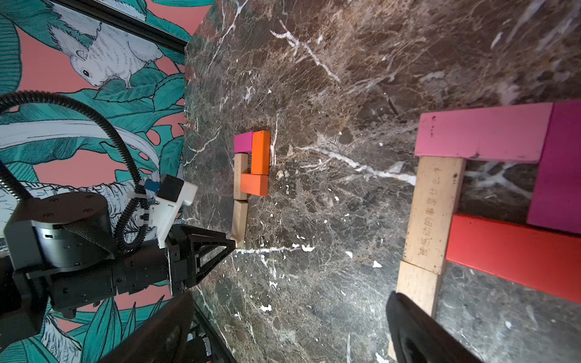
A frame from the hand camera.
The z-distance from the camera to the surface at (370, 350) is 19.0 centimetres.
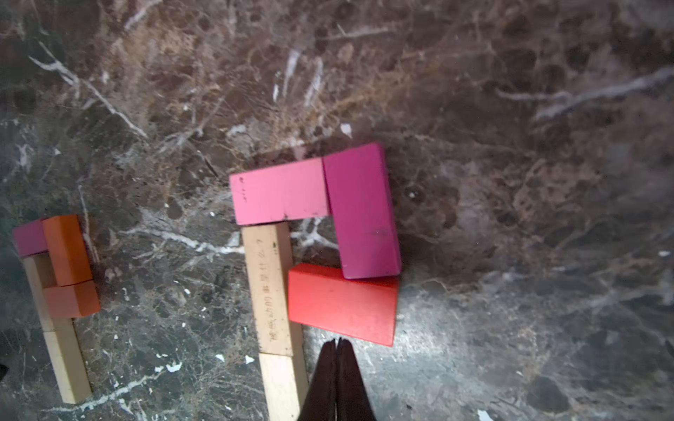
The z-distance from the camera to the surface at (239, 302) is 17.0 centimetres.
